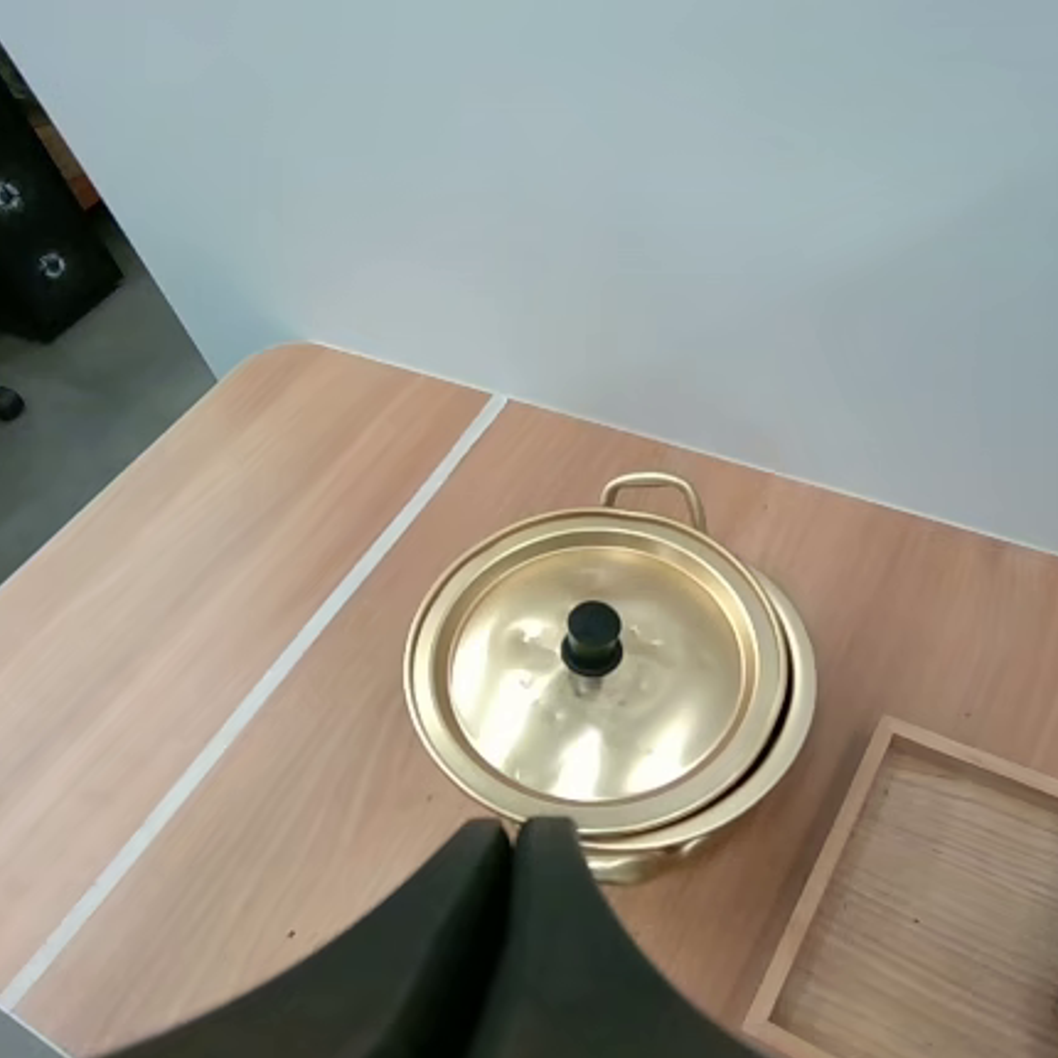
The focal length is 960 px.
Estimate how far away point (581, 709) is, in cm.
41.4
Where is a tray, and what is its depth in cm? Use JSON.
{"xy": [926, 960], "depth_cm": 39.7}
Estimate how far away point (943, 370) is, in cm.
46.7
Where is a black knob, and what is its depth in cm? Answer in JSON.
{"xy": [594, 650], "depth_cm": 40.3}
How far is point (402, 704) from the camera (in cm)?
51.7
